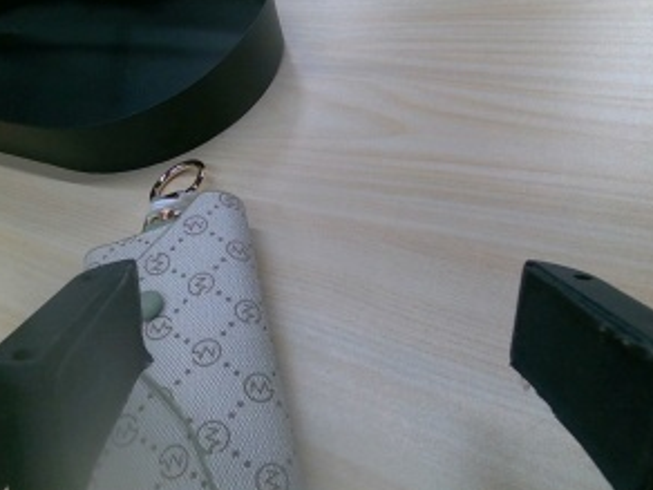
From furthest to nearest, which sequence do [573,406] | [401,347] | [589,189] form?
[589,189] → [401,347] → [573,406]

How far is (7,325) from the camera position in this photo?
0.609 ft

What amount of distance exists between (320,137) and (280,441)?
0.14 metres

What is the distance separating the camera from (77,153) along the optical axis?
0.718 ft

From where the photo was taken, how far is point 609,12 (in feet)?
0.75

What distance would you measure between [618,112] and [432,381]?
0.13 metres

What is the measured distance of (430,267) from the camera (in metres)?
0.17

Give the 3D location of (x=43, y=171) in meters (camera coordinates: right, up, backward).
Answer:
(-0.146, 0.038, -0.238)

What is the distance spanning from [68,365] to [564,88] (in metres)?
0.21

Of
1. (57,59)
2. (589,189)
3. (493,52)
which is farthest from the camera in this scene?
(57,59)

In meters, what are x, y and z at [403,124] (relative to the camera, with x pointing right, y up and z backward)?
(0.032, 0.052, -0.212)

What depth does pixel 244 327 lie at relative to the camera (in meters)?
0.14

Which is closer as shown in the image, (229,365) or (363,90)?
(229,365)

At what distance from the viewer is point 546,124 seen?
0.20 meters

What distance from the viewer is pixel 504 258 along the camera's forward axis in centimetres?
16.8

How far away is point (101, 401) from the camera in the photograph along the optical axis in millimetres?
75

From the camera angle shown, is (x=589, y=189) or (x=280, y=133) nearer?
(x=589, y=189)

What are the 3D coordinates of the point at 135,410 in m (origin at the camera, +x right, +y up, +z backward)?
(-0.055, -0.047, -0.133)

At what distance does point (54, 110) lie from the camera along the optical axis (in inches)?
10.42

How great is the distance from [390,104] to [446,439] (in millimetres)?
144

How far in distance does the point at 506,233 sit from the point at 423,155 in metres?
0.05

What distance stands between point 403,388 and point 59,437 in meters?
0.11

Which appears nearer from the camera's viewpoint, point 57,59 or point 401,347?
point 401,347
